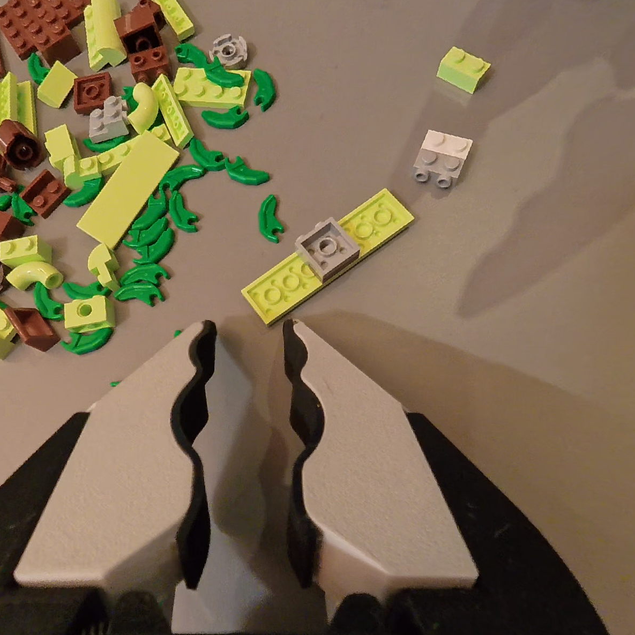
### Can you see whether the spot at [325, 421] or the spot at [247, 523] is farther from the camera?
spot at [247, 523]

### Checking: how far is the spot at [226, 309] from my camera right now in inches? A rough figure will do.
6

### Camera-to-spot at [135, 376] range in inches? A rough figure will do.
4

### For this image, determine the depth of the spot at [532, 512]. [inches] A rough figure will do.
5

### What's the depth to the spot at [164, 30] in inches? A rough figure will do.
8

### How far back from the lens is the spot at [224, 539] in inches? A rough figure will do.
5

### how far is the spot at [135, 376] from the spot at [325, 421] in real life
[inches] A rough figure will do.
2

